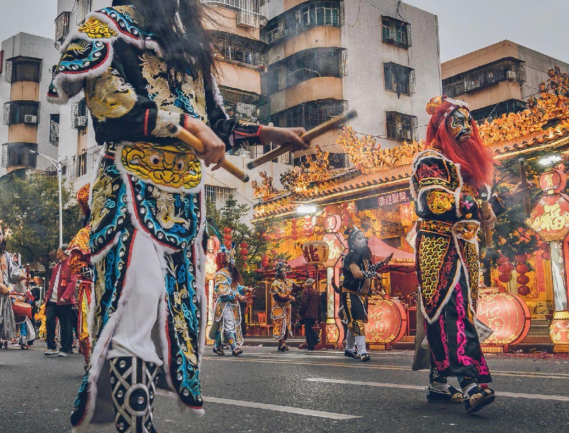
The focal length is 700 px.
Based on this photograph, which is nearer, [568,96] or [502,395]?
[502,395]

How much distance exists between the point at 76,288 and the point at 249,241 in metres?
14.5

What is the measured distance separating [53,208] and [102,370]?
120ft

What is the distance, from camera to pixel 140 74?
9.14 feet

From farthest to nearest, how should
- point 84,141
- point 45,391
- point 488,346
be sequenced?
point 84,141 → point 488,346 → point 45,391

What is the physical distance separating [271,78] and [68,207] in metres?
14.1

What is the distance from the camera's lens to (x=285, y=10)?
38755mm

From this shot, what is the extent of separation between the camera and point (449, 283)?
179 inches

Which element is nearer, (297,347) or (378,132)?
(297,347)

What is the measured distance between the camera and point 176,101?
286 centimetres

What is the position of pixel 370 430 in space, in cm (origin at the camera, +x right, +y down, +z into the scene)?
(43, 107, 349)

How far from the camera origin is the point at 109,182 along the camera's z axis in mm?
2685

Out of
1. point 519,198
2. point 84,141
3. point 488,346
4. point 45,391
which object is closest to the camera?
point 45,391

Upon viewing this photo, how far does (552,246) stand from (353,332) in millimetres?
3606

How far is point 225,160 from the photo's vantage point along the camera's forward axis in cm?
278

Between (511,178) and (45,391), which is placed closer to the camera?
(45,391)

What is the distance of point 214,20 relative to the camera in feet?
10.4

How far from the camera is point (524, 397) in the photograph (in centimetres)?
471

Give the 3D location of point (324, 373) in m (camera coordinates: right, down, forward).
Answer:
(0.42, 1.65, 7.35)

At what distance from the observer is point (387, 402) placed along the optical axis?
465cm

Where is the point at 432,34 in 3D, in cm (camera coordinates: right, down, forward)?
(876, -1076, 4106)

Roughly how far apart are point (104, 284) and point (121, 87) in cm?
75

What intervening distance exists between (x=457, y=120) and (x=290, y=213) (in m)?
18.6
